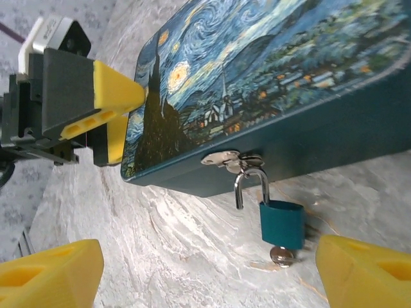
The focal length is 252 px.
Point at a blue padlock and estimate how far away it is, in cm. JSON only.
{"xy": [281, 221], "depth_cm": 13.6}
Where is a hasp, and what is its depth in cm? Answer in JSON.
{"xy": [224, 158], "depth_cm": 12.5}
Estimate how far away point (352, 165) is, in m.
0.142
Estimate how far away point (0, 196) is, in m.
0.621
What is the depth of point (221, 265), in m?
0.185
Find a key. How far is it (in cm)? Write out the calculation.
Position in the image: (281, 256)
Endpoints: (270, 252), (294, 262)
Span in pixels = √((294 - 270)² + (262 - 252)²) = 26 px
True span ≈ 1.5 cm
Distance from the camera = focal length · true span / span in pixels = 252 · 1.5 / 26 = 14.5 cm
